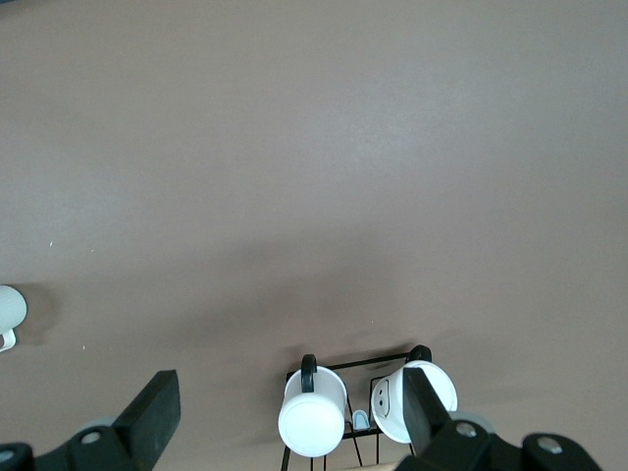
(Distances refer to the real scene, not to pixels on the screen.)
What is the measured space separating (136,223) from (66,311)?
20.3cm

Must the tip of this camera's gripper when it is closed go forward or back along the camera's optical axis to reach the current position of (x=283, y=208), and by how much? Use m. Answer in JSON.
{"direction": "forward", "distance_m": 0.428}

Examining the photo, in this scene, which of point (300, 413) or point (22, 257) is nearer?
point (300, 413)

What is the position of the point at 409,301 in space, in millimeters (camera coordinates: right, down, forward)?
(149, 103, 607)

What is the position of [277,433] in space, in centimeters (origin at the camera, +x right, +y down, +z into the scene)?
(-6.8, 34.1, 65.7)

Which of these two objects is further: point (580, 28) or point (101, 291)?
point (101, 291)

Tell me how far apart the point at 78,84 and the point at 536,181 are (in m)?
0.71

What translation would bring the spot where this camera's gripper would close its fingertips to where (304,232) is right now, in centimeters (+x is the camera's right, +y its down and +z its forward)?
(-0.8, -6.8, 43.3)

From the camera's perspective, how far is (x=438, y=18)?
0.54 meters

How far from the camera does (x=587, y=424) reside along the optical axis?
0.63 m

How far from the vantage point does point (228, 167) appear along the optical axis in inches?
23.02

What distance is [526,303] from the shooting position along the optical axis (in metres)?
0.60

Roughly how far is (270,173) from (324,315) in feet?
0.80

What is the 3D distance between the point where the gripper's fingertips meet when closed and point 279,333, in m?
0.47

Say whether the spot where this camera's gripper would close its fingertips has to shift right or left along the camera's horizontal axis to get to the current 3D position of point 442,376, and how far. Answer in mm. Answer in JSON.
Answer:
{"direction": "right", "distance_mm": 173}

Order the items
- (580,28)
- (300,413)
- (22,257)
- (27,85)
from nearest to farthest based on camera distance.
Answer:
(300,413), (580,28), (27,85), (22,257)

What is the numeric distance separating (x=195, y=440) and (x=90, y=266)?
351mm

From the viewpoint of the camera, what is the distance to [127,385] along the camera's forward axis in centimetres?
65.3

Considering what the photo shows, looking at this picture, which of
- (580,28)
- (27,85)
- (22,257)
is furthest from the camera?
(22,257)

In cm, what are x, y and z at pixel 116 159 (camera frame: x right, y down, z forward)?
(-31.3, -12.2, 59.0)

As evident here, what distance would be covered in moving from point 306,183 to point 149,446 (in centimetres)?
48.6

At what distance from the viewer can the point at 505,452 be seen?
0.330ft

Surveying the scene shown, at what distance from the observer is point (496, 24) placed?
533 mm

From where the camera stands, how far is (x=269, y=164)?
58.1 centimetres

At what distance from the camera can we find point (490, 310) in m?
0.60

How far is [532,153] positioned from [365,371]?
1.404ft

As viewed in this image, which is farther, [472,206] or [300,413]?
[472,206]
